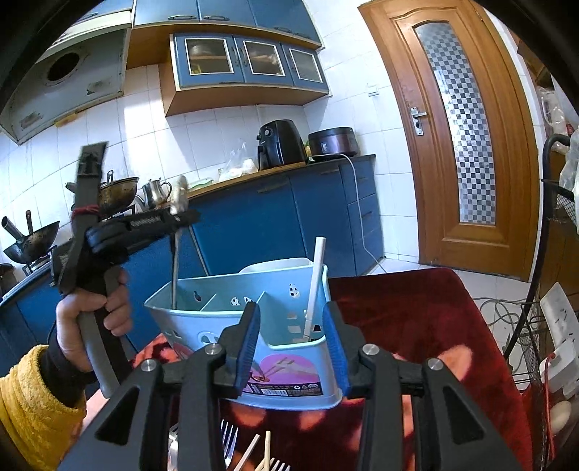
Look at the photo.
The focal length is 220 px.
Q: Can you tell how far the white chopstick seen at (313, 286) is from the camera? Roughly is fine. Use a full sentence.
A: The white chopstick seen at (313, 286) appears at a camera distance of 19 centimeters.
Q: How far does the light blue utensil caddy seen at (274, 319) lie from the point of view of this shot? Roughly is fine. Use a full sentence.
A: The range from the camera to the light blue utensil caddy seen at (274, 319) is 23 centimeters.
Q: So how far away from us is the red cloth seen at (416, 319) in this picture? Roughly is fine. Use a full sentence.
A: From where the picture was taken, the red cloth seen at (416, 319) is about 27 centimeters away.
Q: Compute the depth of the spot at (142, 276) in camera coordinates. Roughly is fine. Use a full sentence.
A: The distance between the lens and the spot at (142, 276) is 60 centimeters.
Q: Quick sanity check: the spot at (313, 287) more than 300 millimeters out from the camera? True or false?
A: False
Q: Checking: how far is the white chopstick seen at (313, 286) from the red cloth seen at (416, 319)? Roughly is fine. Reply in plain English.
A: Straight-line distance, the white chopstick seen at (313, 286) to the red cloth seen at (416, 319): 19 centimeters.
